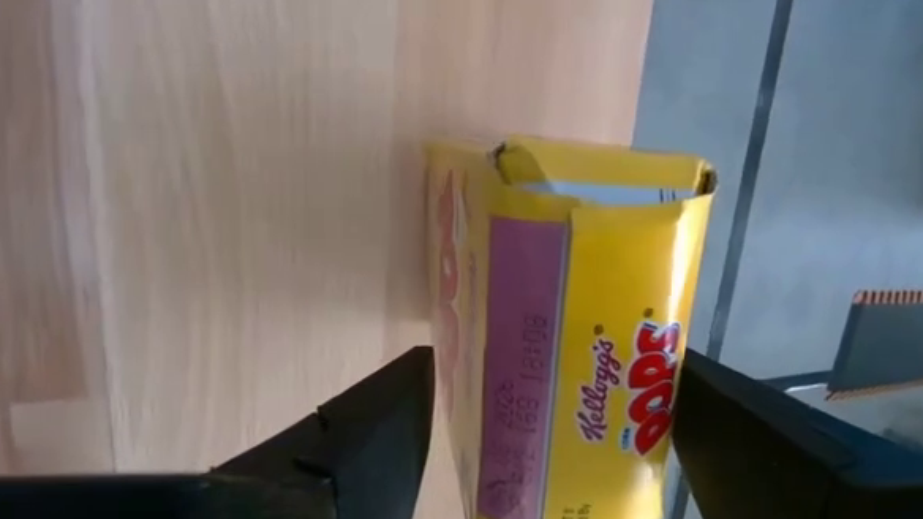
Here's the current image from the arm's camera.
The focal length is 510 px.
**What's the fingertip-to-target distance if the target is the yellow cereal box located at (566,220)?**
1.6 inches

